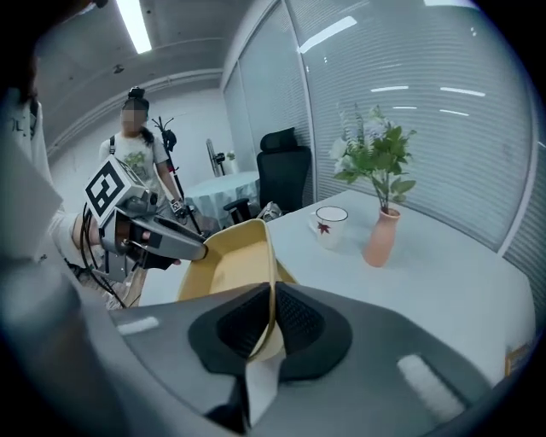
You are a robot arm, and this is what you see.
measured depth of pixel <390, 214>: 19.8 cm
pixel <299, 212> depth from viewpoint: 52.3 cm
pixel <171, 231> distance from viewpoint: 14.0 cm
